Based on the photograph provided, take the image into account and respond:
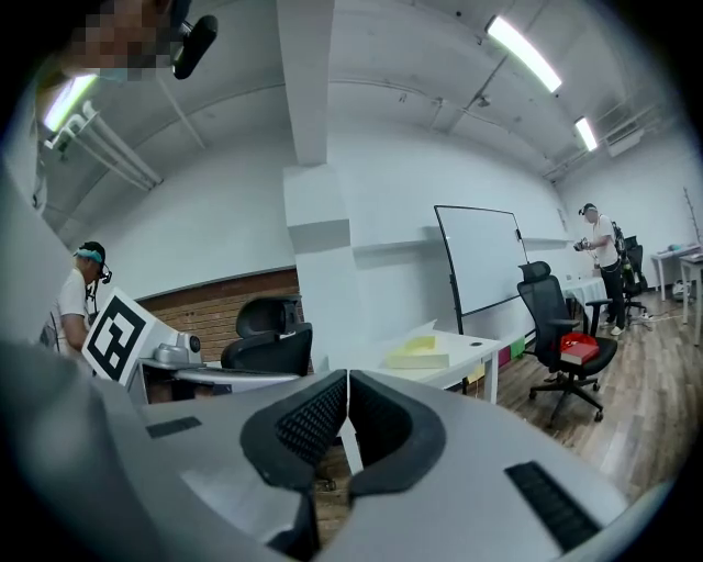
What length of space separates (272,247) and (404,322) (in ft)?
3.918

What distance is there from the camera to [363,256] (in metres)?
1.341

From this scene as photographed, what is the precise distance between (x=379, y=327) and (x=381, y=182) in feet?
4.078

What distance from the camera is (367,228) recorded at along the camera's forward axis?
48.27 inches

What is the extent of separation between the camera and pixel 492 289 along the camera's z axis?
1.143 meters

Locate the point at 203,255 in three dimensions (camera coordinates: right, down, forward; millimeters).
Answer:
(-1189, -254, 1064)

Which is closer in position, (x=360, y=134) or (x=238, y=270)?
(x=238, y=270)

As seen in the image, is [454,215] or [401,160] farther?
[401,160]

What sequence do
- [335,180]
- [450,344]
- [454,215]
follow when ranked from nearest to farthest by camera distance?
1. [450,344]
2. [335,180]
3. [454,215]

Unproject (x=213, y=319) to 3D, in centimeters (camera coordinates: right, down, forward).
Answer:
(-114.7, 27.8, 113.4)

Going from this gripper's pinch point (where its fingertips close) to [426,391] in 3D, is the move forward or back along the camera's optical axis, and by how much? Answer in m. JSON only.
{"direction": "back", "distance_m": 0.026}

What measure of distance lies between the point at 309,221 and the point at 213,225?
88.8cm

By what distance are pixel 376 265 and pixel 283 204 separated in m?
0.895

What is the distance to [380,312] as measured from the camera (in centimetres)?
130.8

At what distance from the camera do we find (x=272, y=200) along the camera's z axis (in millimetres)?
1179

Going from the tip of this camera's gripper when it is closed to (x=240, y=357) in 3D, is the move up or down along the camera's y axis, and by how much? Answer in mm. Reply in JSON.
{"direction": "down", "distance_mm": 198}

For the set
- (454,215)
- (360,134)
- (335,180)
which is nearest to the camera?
(335,180)

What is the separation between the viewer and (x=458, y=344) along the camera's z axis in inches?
29.38

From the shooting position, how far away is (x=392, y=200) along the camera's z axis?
1294mm

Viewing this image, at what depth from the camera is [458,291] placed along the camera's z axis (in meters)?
1.092

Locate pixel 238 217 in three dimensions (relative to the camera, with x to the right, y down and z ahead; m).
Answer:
(-0.906, -0.555, 1.130)

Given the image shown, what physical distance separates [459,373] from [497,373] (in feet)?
0.968

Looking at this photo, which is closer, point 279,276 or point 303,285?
point 303,285

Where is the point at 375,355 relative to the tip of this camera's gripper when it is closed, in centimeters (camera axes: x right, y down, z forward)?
(13.5, 31.8, 74.9)

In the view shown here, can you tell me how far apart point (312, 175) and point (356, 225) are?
491 millimetres

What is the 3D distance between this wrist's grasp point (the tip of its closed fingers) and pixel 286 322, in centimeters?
57.7

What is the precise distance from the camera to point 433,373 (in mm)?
529
